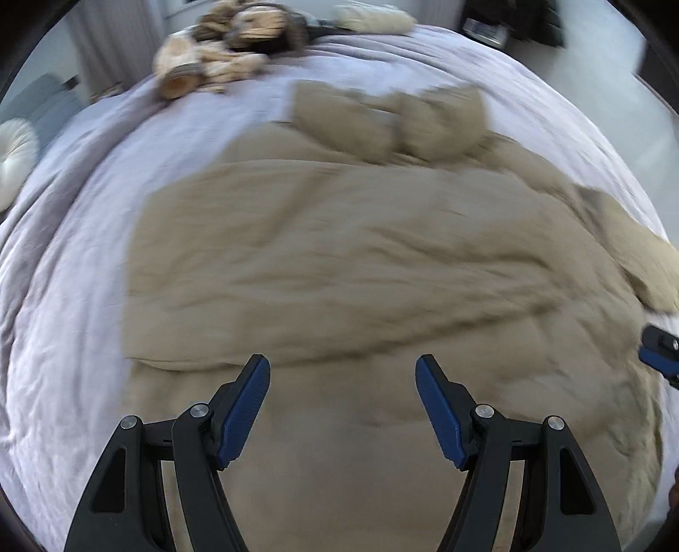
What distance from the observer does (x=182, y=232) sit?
183mm

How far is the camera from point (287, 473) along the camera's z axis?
0.411ft

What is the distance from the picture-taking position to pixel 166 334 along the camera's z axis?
6.34 inches

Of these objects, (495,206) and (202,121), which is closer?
(495,206)

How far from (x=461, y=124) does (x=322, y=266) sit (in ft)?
0.651

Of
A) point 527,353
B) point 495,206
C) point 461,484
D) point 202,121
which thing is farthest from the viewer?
point 202,121

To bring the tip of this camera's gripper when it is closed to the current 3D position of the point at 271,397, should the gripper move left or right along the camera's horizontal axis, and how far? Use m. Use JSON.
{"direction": "left", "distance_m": 0.041}

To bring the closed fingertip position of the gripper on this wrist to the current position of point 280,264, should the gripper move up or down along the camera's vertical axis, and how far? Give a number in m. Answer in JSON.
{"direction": "up", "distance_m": 0.050}

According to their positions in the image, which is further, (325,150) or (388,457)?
(325,150)

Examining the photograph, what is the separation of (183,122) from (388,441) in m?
0.552

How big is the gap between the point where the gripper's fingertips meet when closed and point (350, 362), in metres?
0.027

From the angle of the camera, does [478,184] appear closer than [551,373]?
No

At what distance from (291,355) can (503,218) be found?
0.191m

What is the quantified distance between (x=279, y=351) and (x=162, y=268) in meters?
0.120

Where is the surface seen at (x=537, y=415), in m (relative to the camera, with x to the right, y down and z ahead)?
(0.132, 0.086, 0.122)

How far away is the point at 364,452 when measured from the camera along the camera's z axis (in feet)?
0.425

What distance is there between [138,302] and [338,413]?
0.596ft

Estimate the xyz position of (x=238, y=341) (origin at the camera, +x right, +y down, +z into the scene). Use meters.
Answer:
(-0.066, 0.036, 0.159)

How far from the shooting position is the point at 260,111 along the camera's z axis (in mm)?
326

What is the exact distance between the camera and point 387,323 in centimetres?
16.1

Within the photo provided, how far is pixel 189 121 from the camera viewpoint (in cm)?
35.0

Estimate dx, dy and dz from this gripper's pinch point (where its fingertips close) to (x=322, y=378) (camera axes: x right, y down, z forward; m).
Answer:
(-0.010, 0.021, 0.020)

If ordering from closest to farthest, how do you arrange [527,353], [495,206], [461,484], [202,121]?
[461,484], [527,353], [495,206], [202,121]

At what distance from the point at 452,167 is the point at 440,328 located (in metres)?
0.152

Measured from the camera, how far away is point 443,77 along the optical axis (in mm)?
371

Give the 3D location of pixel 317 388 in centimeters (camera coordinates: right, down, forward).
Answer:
(-1.3, 6.1, 14.8)

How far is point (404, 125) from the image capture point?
8.01 inches
